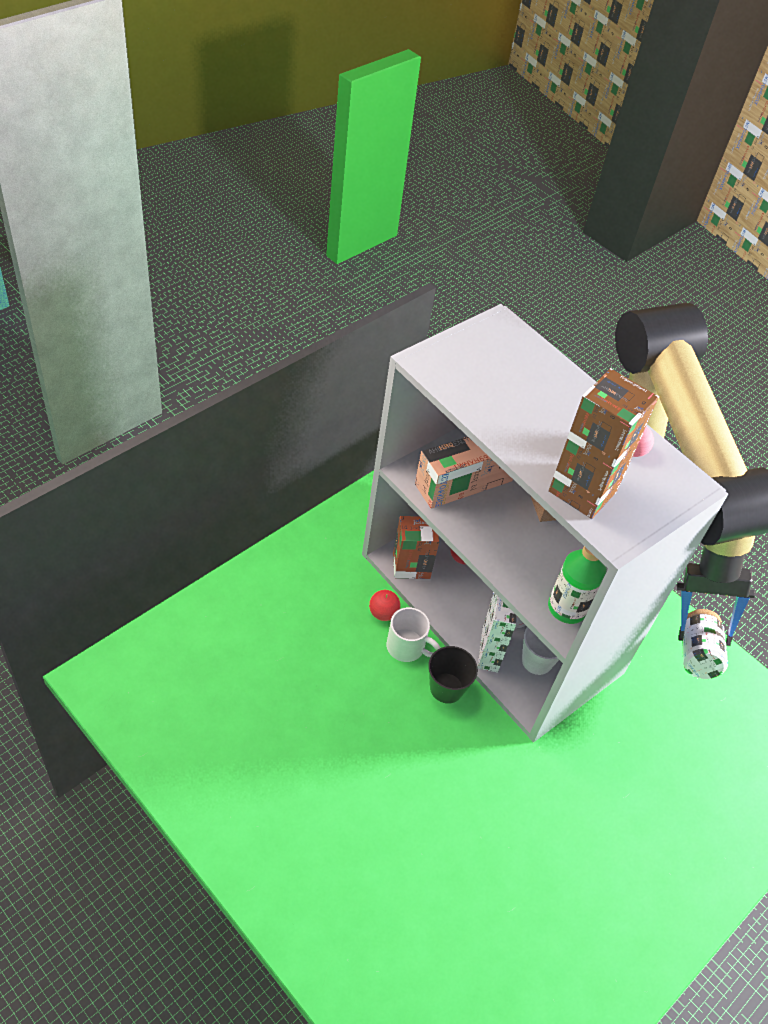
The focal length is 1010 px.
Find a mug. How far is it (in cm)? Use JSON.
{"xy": [409, 635], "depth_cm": 193.1}
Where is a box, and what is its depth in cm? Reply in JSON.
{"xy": [414, 548], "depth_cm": 192.1}
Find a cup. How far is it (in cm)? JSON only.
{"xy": [451, 673], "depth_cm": 188.5}
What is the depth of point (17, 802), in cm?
246.8
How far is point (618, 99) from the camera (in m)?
4.452
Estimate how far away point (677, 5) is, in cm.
338.5
